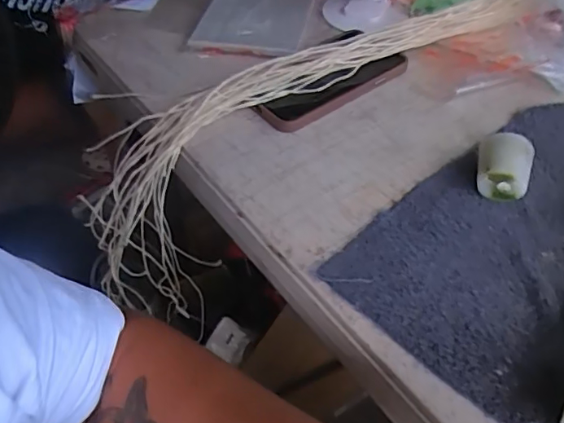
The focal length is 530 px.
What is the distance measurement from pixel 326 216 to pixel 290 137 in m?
0.096

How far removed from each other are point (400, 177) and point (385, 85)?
0.123 meters

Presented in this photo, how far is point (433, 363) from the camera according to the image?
32.3 centimetres

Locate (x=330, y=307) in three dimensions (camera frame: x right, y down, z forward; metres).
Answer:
(0.032, 0.064, 0.355)

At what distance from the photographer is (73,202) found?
1.409 m

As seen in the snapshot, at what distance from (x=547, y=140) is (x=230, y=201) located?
0.274 metres

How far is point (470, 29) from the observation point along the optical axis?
1.737ft

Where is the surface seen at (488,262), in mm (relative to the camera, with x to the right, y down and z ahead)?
(141, 34, 368)

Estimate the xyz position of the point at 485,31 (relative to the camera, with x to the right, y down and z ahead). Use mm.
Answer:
(204, -182, 537)

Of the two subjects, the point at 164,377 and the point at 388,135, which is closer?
the point at 164,377

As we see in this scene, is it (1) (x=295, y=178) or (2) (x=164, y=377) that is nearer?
(2) (x=164, y=377)

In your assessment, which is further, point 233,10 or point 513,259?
point 233,10

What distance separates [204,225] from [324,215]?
19.39 inches

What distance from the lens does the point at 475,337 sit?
333 millimetres

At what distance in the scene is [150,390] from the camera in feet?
0.984

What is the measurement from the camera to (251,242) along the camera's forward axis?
0.411 metres

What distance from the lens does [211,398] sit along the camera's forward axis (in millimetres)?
289

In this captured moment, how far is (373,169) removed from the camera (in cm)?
43.1

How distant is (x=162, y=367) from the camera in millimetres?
311

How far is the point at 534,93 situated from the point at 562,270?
199 mm

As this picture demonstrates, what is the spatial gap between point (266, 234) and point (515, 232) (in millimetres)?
178

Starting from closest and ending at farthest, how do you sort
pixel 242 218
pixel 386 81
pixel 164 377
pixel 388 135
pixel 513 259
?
pixel 164 377, pixel 513 259, pixel 242 218, pixel 388 135, pixel 386 81

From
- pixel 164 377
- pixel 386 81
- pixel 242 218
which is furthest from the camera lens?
pixel 386 81
